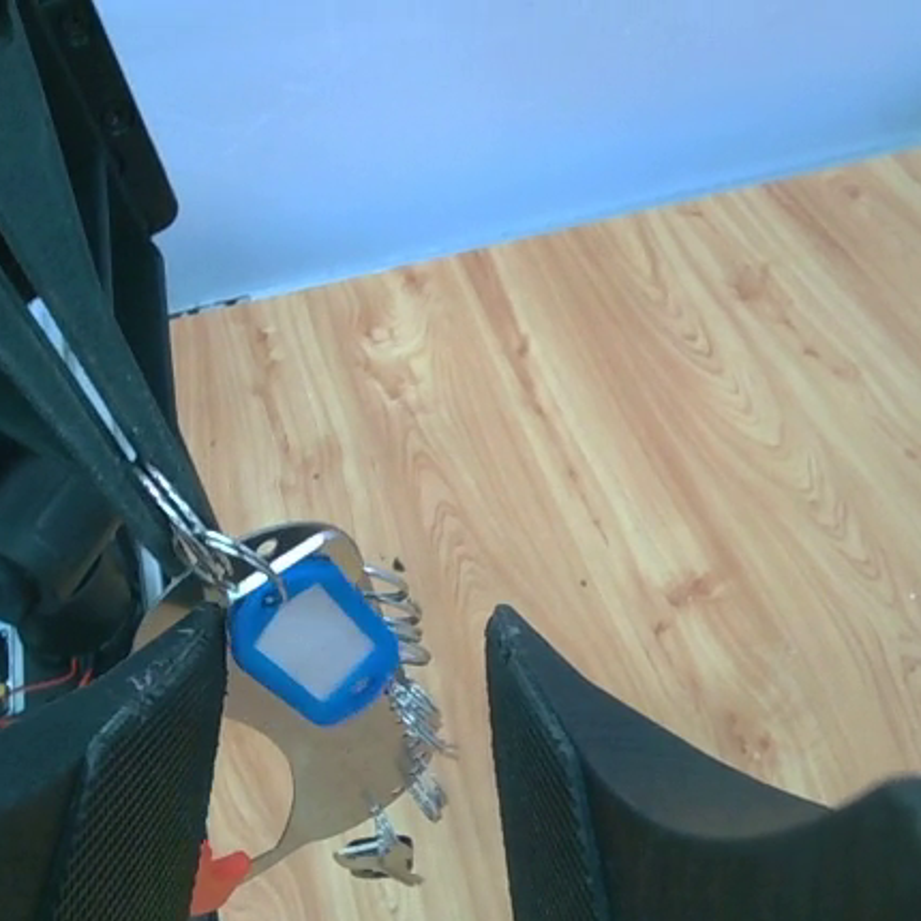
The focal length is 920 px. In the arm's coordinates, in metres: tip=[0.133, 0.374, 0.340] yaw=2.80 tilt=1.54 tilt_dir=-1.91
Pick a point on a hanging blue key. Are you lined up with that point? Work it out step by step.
Hanging blue key: pixel (311, 650)
Going straight down, the gripper lands at: (353, 629)
Offset right in the picture: about -0.007 m
Offset up in the picture: about -0.006 m
Picture right, in the arm's axes = (cos(yaw), sin(yaw)) = (cos(2.80), sin(2.80)) = (-0.942, 0.335)
Picture up, in the arm's axes = (-sin(yaw), cos(yaw)) = (-0.335, -0.942)
Move = offset right * picture right + offset up * picture up = -0.007 * (-0.942, 0.335) + (-0.006) * (-0.335, -0.942) = (0.009, 0.003) m
Goal = tip + move = (0.133, 0.374) + (0.009, 0.003) = (0.142, 0.377) m
Length of the move = sqrt(0.009^2 + 0.003^2) = 0.009 m
Lined up (within 0.02 m)? 0.009 < 0.02, so yes
